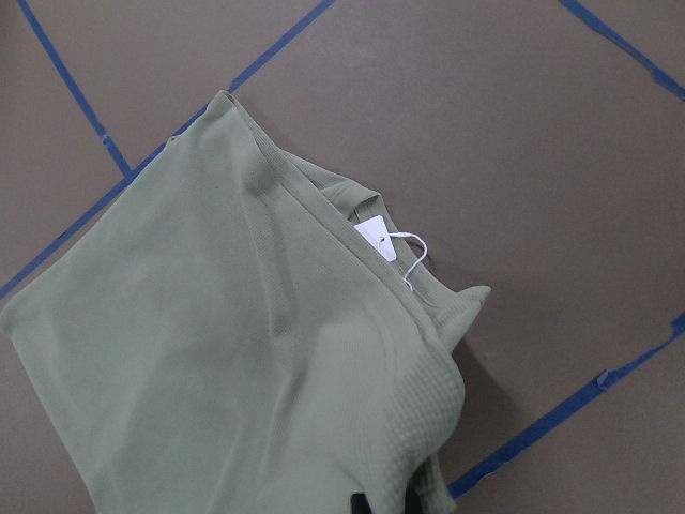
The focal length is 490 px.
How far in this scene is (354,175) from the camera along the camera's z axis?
421 millimetres

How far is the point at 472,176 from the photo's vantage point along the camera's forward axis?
0.392 m

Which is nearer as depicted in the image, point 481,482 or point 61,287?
point 481,482

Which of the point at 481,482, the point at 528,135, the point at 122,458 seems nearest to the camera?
the point at 481,482

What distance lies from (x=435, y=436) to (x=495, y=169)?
0.888 feet

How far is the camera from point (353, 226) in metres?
0.401

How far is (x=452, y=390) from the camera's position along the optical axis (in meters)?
0.213

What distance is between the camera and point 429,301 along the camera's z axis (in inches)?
14.61

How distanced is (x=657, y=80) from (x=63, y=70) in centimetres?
58.0

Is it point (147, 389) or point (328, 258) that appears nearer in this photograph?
point (328, 258)

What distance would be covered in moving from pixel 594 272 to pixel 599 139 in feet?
0.332

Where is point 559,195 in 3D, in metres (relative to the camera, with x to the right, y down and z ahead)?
(0.161, -0.045, 0.370)

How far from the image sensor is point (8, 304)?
1.632ft

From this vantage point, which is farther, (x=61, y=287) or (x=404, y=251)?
(x=61, y=287)

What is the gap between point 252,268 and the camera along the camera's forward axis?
1.369ft

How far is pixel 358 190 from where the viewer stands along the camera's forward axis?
0.412m

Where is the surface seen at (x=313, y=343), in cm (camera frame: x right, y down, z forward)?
(-2.4, 6.7, 38.0)

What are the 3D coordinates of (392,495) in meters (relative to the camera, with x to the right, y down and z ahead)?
(0.014, 0.071, 0.146)

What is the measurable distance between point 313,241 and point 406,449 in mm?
256

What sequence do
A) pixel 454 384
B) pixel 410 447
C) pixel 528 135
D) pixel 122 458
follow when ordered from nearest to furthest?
pixel 410 447
pixel 454 384
pixel 528 135
pixel 122 458

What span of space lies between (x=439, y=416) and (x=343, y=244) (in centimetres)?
22.3

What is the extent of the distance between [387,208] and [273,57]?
7.61 inches

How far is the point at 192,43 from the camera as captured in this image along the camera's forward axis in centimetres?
50.3
